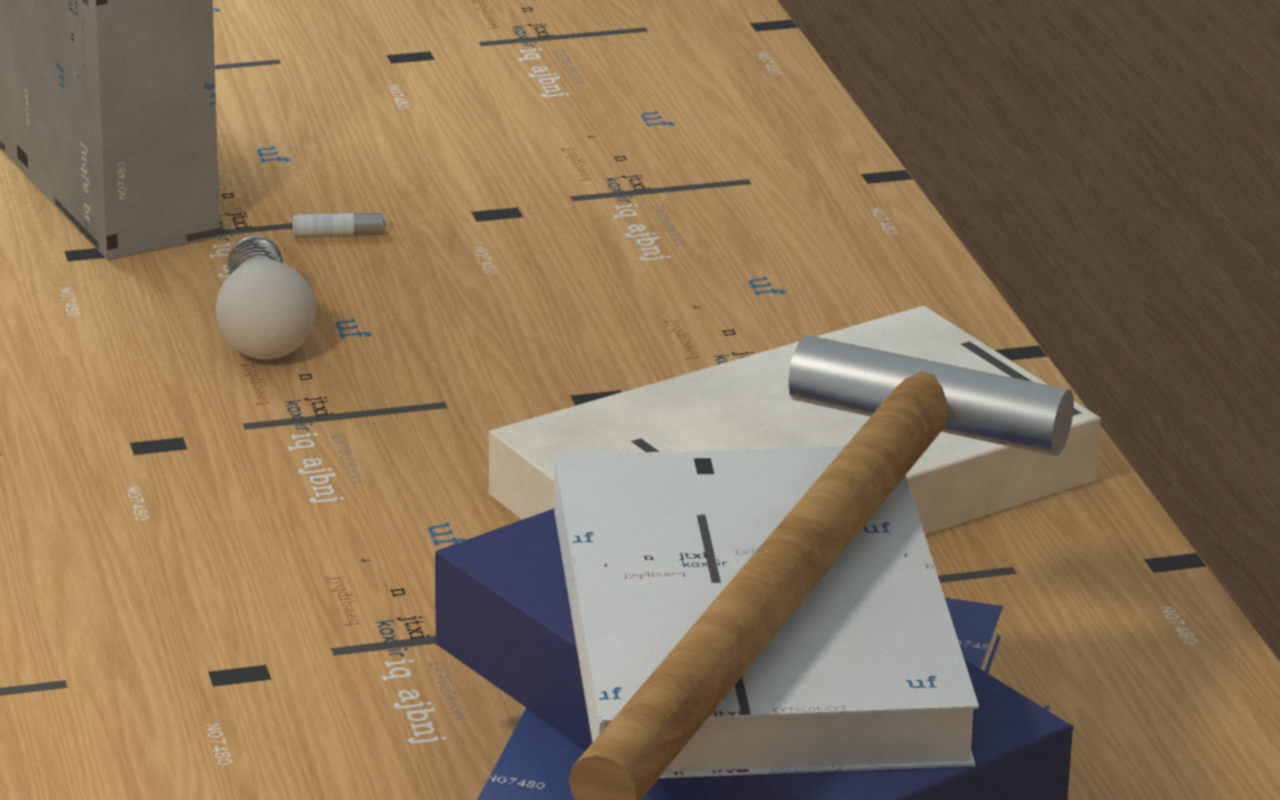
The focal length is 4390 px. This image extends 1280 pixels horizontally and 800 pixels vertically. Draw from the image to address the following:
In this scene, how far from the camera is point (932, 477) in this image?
1871 millimetres

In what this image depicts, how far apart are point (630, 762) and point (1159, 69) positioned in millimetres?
3301

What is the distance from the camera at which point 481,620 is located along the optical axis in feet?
5.512

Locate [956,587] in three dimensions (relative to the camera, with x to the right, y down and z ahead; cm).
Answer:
(13.3, 7.9, 184.5)

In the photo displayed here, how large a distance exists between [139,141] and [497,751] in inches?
19.08

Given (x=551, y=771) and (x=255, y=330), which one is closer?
(x=551, y=771)

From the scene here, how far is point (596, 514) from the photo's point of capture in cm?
166.9

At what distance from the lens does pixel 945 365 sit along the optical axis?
5.662 feet

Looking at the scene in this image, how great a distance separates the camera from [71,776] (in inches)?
67.06

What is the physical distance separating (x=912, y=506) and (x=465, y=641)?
7.08 inches

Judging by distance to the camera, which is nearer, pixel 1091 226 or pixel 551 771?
pixel 551 771

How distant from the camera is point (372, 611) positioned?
1.819 meters

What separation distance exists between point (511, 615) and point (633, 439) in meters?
0.241

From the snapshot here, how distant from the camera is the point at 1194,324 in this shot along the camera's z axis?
163.34 inches

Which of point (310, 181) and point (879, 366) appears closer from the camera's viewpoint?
point (879, 366)

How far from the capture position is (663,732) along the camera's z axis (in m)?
1.491

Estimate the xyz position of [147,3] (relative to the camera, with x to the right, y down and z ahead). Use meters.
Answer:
(-0.231, -0.186, 2.061)
